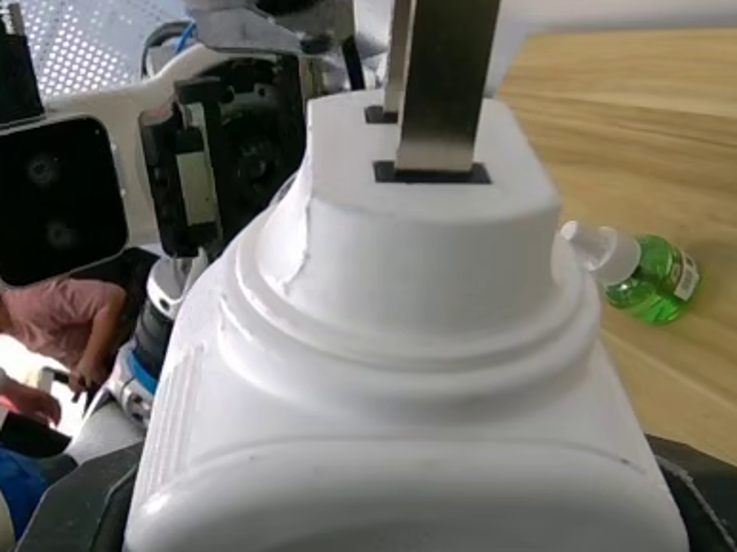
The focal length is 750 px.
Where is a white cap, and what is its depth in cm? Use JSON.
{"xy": [608, 252], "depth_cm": 41.6}
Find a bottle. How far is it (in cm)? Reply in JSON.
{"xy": [646, 276], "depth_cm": 42.5}
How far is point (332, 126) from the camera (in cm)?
7.5
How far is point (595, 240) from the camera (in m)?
0.42
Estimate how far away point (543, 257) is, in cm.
6.5
